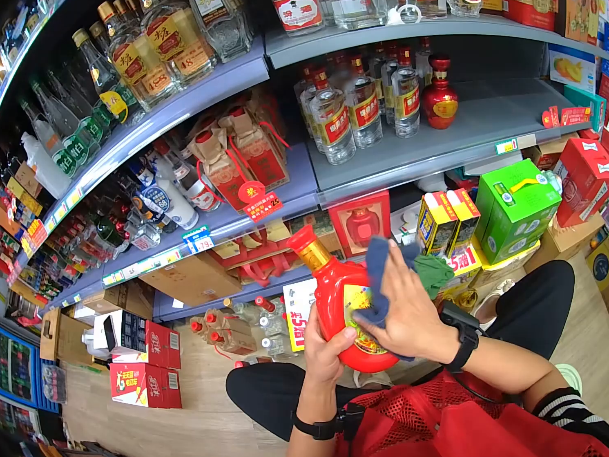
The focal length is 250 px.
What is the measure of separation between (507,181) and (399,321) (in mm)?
555

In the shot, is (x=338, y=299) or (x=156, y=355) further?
(x=156, y=355)

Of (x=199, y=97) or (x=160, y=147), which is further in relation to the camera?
(x=160, y=147)

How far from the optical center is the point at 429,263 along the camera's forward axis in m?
0.60

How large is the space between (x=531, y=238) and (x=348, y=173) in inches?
24.36

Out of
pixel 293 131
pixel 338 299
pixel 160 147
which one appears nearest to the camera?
pixel 338 299

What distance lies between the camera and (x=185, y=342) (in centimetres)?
104.7

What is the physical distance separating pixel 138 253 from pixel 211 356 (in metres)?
0.58

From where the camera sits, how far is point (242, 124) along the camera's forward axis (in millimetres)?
494

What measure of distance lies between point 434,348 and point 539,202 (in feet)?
1.72

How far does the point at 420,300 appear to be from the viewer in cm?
28.6

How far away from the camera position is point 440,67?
45.7 cm

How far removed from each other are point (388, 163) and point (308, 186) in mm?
218

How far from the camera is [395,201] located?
2.900 feet

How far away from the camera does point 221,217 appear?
0.68 m

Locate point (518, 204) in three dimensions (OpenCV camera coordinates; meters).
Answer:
(0.537, -0.065, 0.466)

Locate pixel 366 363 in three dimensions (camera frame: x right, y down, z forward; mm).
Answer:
(79, 179, 293)

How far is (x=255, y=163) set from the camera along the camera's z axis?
579 mm

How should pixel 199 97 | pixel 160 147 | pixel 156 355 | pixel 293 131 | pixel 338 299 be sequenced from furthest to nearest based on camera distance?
pixel 156 355 > pixel 293 131 > pixel 160 147 > pixel 199 97 > pixel 338 299

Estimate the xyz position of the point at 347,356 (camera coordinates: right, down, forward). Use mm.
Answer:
(53, 165, 293)

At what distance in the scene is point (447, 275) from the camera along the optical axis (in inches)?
23.31

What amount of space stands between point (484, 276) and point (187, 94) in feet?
3.19

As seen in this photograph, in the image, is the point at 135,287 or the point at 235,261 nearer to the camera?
the point at 235,261
